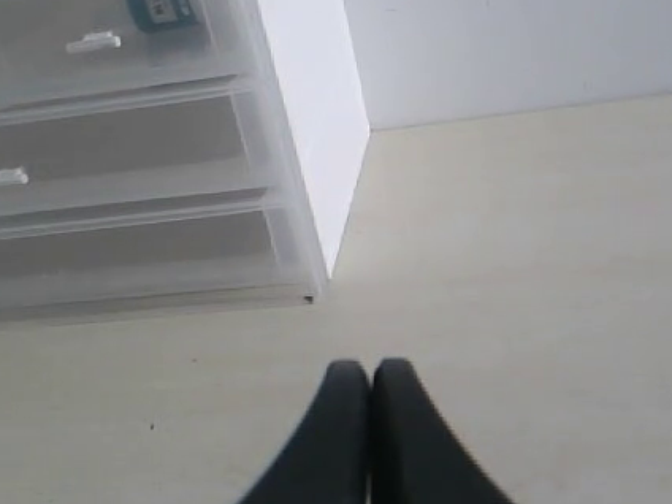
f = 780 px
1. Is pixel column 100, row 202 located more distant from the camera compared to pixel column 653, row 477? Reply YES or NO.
YES
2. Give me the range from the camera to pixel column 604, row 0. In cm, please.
60.6
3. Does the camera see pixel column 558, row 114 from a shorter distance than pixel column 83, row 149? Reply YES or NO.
NO
